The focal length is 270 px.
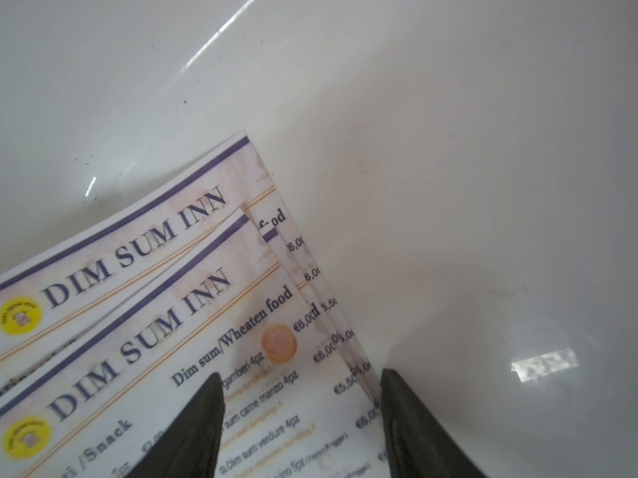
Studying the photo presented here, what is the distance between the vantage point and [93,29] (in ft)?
0.29

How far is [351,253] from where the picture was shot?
0.10 m

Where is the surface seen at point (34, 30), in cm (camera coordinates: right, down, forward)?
(-9.3, -6.3, 8.1)

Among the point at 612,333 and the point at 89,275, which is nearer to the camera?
the point at 612,333

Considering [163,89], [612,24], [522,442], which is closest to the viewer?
[612,24]

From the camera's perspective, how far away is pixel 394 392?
83 millimetres

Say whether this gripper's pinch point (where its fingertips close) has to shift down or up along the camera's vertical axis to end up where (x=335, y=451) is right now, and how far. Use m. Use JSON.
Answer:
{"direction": "down", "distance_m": 0.024}

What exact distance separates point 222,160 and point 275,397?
0.09 metres

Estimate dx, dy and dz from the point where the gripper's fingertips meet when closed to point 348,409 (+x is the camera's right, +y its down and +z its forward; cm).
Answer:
(1.5, 1.0, 0.5)

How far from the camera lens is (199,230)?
0.11 m

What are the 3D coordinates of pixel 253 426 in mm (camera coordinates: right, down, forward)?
(-25, 66, 101)

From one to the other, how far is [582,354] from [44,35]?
0.620 feet

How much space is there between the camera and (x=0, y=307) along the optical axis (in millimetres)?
97

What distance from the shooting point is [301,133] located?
0.10 m

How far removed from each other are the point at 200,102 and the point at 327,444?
137 millimetres

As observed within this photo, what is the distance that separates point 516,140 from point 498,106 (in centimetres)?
1.0

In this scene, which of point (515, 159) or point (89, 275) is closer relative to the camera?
point (515, 159)

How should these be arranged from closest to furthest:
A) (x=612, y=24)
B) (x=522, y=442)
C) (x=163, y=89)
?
(x=612, y=24) → (x=522, y=442) → (x=163, y=89)

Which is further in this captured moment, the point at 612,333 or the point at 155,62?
the point at 155,62

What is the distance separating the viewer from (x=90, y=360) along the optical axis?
99 millimetres

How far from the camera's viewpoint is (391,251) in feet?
0.31

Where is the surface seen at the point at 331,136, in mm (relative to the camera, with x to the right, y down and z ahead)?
(4, -34, 95)

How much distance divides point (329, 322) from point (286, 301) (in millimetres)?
18

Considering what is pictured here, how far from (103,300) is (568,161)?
6.32 inches

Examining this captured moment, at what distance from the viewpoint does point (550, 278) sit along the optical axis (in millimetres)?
79

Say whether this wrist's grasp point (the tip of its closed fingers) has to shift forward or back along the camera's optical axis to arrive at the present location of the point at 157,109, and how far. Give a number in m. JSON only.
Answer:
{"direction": "forward", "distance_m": 0.021}

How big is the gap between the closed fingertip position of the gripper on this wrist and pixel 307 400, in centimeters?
1.0
